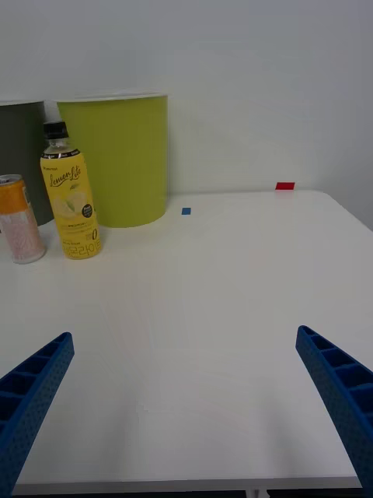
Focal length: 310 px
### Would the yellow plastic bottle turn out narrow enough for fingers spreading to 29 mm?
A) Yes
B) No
B

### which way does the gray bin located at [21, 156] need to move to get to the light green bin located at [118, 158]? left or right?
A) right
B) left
A

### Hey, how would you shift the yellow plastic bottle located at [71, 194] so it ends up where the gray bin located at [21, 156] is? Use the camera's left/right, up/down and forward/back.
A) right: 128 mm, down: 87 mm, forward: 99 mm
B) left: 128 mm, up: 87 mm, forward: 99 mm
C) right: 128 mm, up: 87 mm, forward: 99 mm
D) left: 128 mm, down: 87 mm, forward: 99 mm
B

